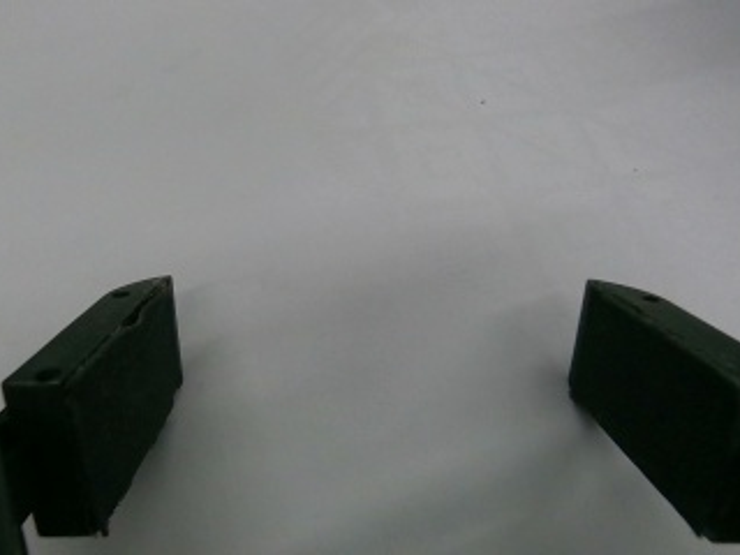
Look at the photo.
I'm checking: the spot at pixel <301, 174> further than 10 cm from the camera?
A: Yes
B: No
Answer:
A
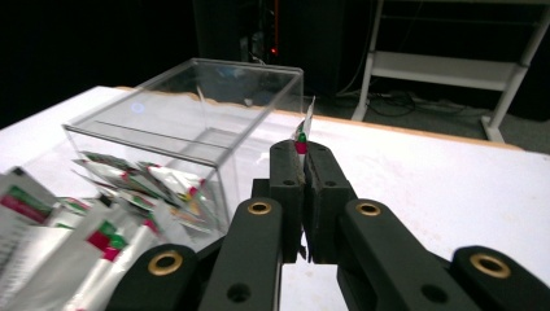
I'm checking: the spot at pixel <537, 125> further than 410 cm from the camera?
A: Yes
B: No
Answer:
B
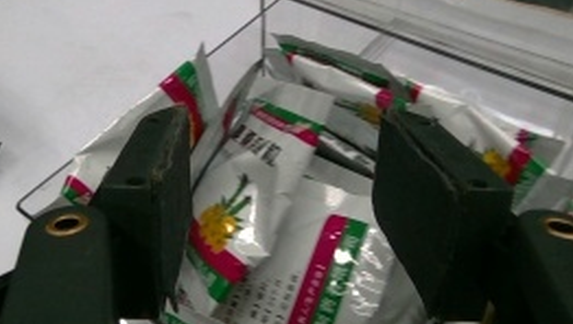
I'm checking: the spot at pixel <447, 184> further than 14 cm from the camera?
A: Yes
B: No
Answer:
B
